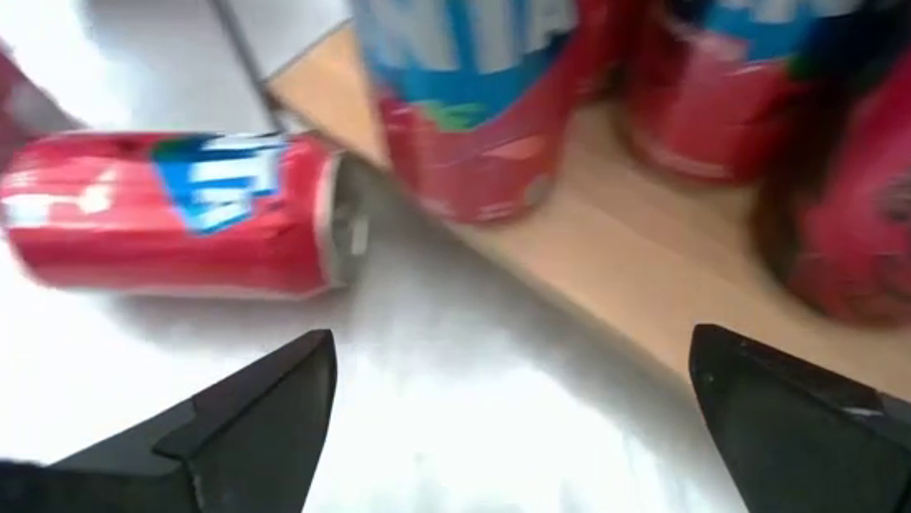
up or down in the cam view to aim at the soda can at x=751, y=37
up
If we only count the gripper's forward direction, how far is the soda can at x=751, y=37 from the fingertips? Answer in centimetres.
5.8
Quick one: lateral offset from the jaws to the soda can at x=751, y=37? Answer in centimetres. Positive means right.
6.7
